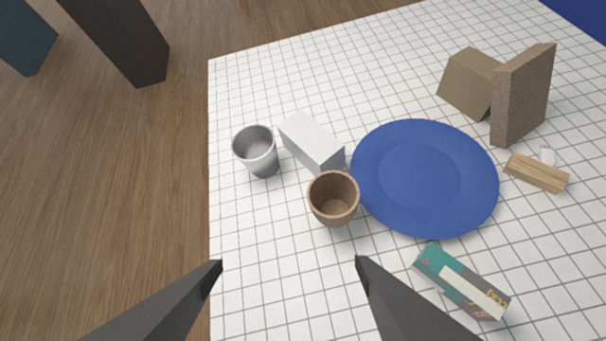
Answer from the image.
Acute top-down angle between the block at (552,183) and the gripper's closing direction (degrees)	41°
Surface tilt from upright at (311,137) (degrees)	90°
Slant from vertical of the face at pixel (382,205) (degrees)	78°
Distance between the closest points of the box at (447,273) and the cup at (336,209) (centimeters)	9 cm
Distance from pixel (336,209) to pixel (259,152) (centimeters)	18 cm
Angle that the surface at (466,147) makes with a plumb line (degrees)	81°
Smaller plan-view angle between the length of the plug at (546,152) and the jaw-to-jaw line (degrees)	69°
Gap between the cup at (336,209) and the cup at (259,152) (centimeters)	8 cm
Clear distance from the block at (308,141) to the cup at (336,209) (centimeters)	2 cm
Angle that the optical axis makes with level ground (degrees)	58°
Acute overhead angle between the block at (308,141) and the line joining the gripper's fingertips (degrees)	51°
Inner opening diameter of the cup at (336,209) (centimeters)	6 cm
